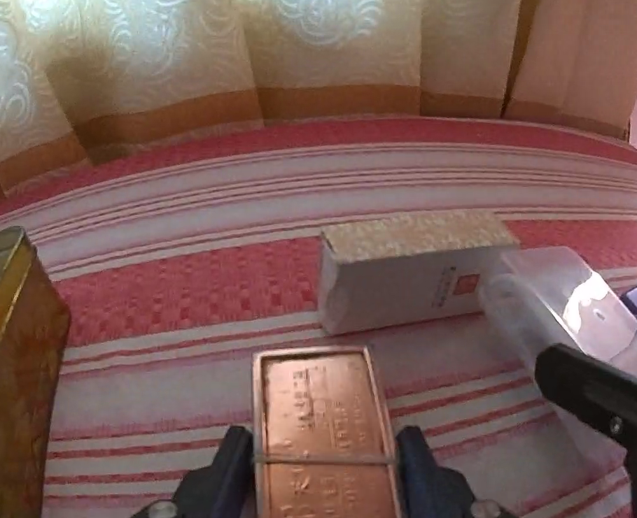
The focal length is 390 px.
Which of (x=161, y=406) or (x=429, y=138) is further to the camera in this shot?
(x=429, y=138)

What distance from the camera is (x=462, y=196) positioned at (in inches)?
9.68

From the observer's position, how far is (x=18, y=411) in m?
0.101

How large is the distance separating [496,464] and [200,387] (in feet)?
0.369

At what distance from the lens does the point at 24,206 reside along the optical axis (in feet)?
0.880

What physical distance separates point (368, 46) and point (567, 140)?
24.8 centimetres

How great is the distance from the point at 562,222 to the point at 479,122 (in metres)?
0.180

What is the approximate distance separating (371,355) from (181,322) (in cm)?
8.6

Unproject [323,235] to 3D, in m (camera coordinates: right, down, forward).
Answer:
(0.002, -0.009, 0.140)

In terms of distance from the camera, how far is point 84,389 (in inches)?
5.27

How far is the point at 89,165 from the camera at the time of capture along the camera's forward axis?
1.015 feet

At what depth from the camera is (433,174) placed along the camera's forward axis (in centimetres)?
27.0

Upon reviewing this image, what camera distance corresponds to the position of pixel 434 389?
135mm

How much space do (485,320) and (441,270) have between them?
4.2 centimetres

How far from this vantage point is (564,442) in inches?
4.47

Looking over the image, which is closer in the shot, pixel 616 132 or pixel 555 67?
pixel 555 67

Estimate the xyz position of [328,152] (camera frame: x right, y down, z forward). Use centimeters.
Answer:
(0.8, -8.3, 29.4)

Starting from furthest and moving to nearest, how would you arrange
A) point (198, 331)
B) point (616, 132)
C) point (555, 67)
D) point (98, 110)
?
point (616, 132)
point (555, 67)
point (98, 110)
point (198, 331)

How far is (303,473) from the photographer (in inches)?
3.73

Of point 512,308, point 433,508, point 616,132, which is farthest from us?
point 616,132

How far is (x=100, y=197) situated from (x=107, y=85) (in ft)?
0.350

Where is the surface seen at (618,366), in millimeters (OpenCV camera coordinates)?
(99, 29, 96)

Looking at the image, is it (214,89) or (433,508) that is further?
(214,89)
